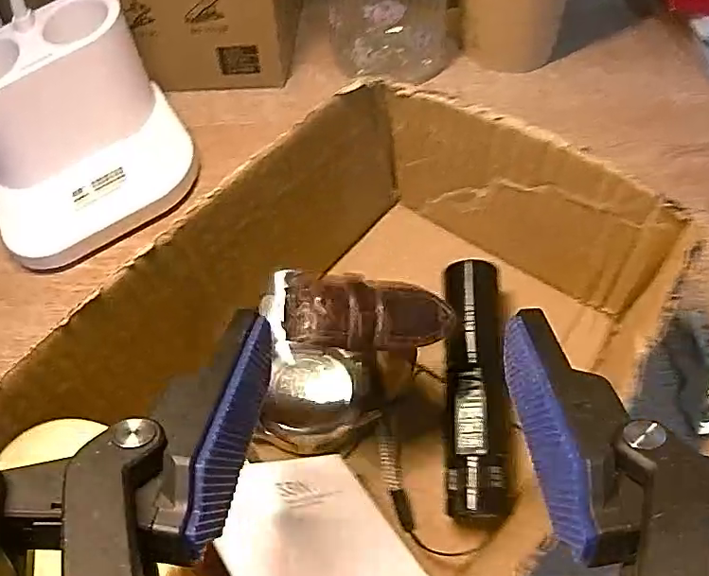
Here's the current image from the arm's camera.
camera to point (428, 236) longer than camera to point (313, 567)? Return a boolean.
true
At what distance from the camera does point (315, 505) appear? (Unit: mm) Digits only.
147
Where along the depth axis is point (544, 360), counting from the camera? (Unit: mm) Digits only.
99
Let me check the distance from point (107, 174) to point (428, 236). (Unit: mm) Digits only.
149
What's the camera depth reading for point (522, 260)? (Unit: mm) Digits only.
217
